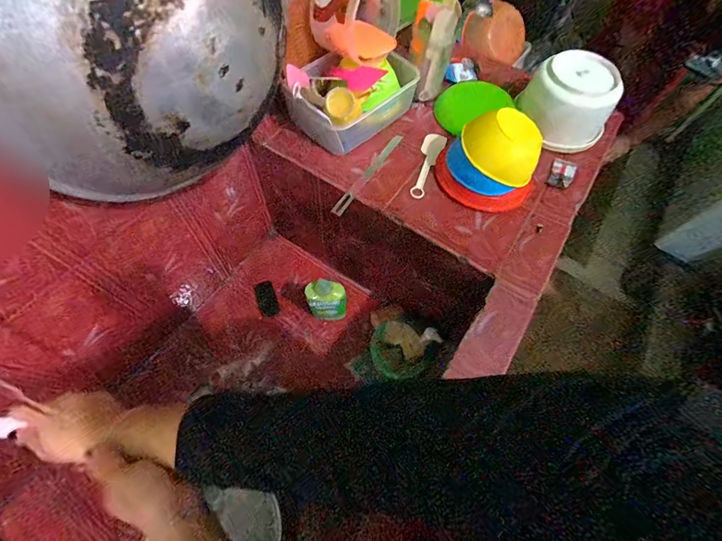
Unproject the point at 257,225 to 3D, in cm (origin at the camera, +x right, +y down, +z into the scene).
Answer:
(-29.1, -12.7, 96.9)

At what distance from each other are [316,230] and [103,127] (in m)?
0.616

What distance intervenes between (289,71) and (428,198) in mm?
382

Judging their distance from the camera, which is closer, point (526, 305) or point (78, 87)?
point (78, 87)

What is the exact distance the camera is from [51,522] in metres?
0.652

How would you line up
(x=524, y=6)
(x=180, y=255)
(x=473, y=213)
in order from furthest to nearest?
1. (x=524, y=6)
2. (x=180, y=255)
3. (x=473, y=213)

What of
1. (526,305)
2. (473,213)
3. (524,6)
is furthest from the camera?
(524,6)

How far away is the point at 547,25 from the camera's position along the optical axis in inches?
48.15

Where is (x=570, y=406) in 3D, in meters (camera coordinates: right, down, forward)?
(0.290, 0.189, 0.476)

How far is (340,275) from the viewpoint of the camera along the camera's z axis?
1025mm

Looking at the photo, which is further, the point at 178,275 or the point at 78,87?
the point at 178,275

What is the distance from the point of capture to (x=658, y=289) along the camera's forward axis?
38.9 cm

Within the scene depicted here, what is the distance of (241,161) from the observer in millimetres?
816

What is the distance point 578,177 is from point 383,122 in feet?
1.447

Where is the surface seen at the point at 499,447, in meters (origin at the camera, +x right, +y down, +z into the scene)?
(0.206, 0.264, 0.515)

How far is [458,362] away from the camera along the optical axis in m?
0.551

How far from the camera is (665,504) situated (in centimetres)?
40.6

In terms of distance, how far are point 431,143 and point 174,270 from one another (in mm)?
669

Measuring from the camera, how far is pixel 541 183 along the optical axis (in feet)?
2.467

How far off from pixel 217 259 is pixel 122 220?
0.907 ft

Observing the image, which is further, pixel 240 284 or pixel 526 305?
pixel 240 284

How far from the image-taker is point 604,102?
2.337 ft

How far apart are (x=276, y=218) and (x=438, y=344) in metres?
0.561
